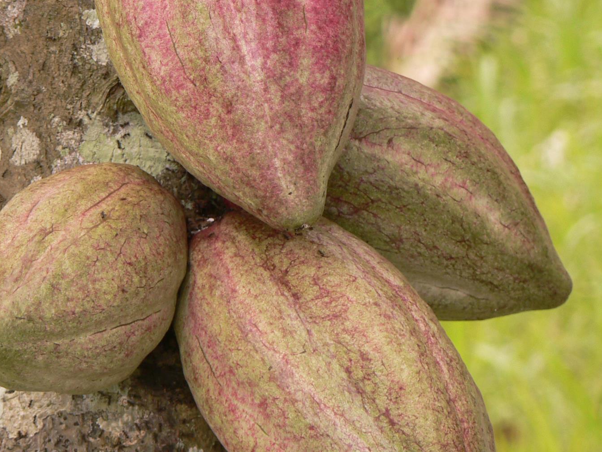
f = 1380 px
Range to the ripening cacao pod @ 443,205 in inches? Round it. The ripening cacao pod @ 443,205 sits about 21 inches away.
